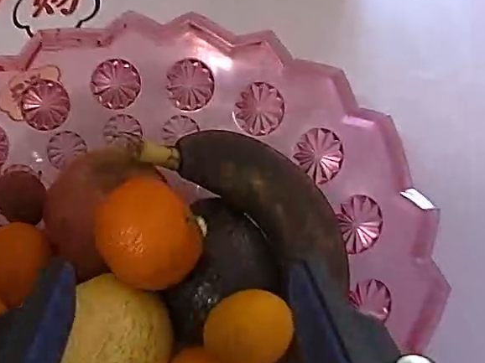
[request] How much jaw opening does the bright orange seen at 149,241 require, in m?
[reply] Something like 0.039 m.
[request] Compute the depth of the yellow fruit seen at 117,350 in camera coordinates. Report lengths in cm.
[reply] Approximately 18.2 cm.
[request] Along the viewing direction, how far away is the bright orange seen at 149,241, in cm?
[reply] Maybe 19.0 cm.
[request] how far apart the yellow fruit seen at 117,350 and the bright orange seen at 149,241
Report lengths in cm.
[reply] It comes to 4.5 cm.
